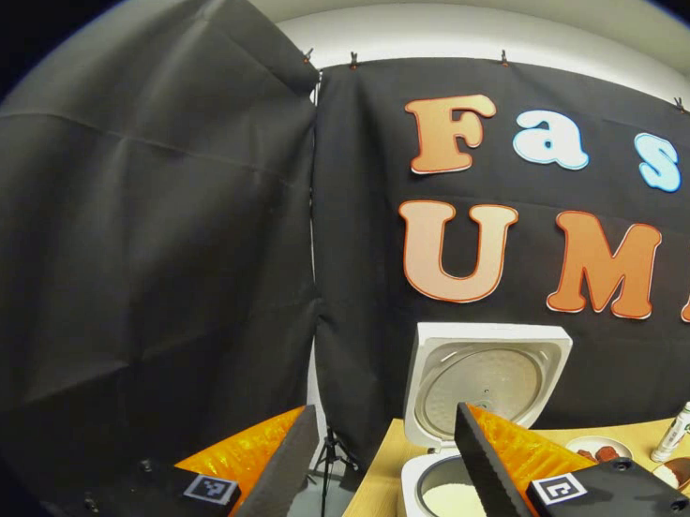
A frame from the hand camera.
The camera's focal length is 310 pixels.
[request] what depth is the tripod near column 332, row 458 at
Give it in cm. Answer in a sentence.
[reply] The tripod near column 332, row 458 lies at roughly 99.1 centimeters from the camera.
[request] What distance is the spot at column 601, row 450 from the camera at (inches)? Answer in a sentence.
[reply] The spot at column 601, row 450 sits 14.5 inches from the camera.
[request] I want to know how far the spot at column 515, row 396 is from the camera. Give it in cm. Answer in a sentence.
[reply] In this image, the depth of the spot at column 515, row 396 is roughly 35.1 centimeters.
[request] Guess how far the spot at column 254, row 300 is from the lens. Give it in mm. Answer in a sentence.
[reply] The spot at column 254, row 300 is at a depth of 705 millimeters.
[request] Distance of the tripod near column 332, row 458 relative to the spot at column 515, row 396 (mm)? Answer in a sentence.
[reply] Measured in 3D, the distance from the spot at column 515, row 396 to the tripod near column 332, row 458 is 1009 millimeters.
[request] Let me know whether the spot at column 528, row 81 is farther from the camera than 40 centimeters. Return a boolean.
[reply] true
